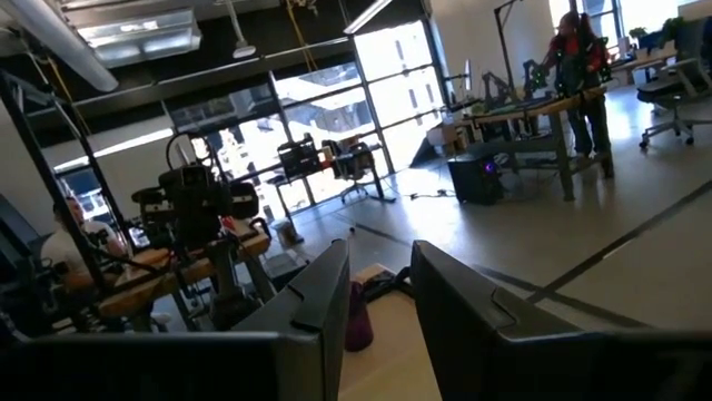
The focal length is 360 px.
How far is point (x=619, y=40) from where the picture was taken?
4.282 meters

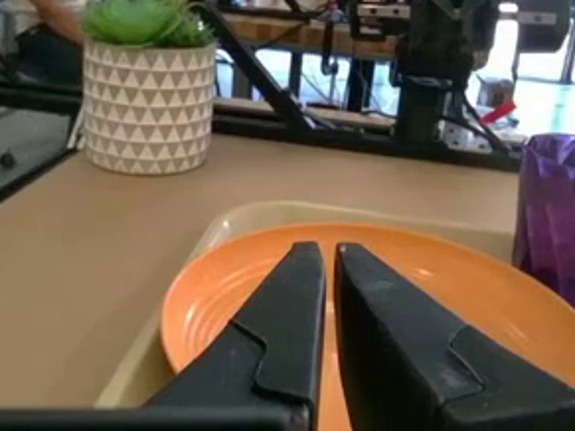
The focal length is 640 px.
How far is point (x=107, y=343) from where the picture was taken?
0.398 meters

